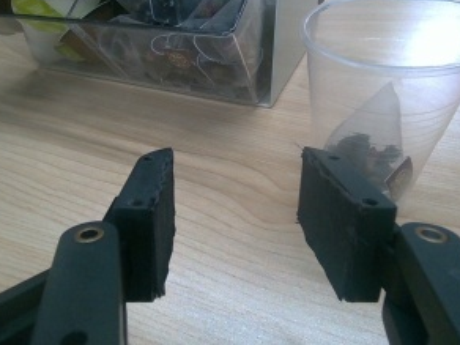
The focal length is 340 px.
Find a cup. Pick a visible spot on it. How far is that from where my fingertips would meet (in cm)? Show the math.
Where the fingertips would meet: pixel (236, 175), depth ~ 11.2 cm
Cup: pixel (400, 48), depth ~ 15.7 cm
Forward = object depth - fingertip depth = 15.7 - 11.2 = 4.5 cm
Right of the fingertips ~ 8.0 cm
Down from the fingertips ~ -5.6 cm
Straight-line distance = sqrt(forward**2 + right**2 + down**2) = sqrt(4.5**2 + 8.0**2 + (-5.6)**2) = 10.8 cm
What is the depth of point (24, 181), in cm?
23.2
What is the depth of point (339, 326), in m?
0.14
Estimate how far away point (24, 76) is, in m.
0.35
